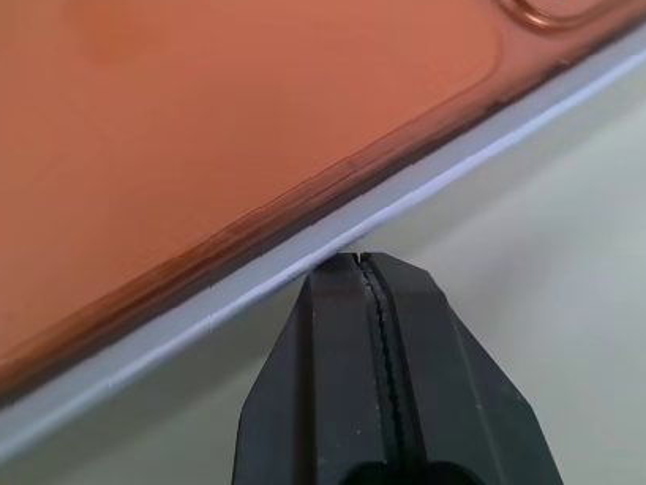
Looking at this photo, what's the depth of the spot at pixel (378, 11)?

9.8 centimeters

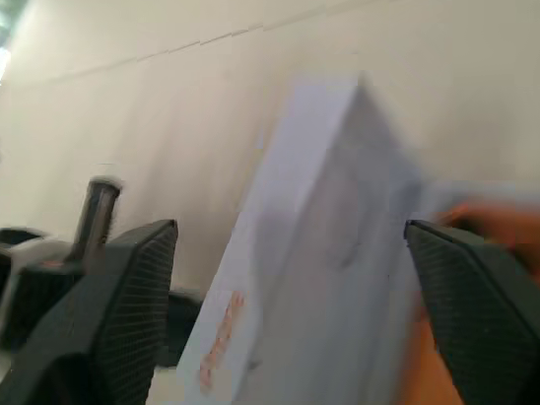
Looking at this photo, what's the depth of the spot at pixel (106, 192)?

19.4 centimeters

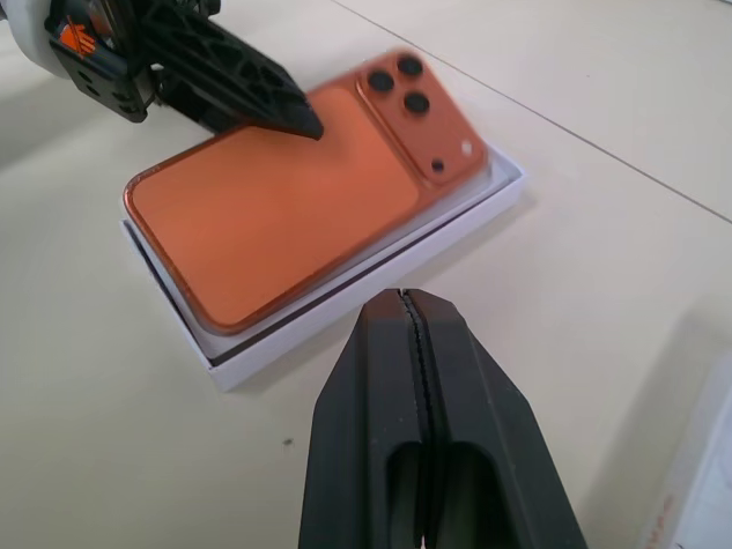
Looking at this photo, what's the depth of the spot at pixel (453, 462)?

6.0 centimeters

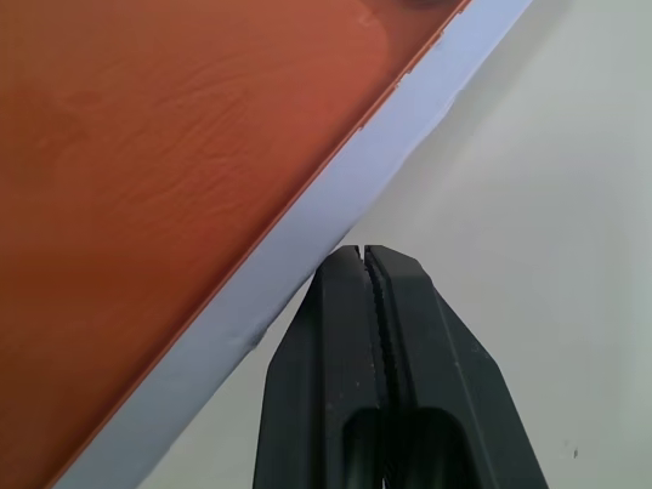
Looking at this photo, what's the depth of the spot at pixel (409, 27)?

10.1 centimeters

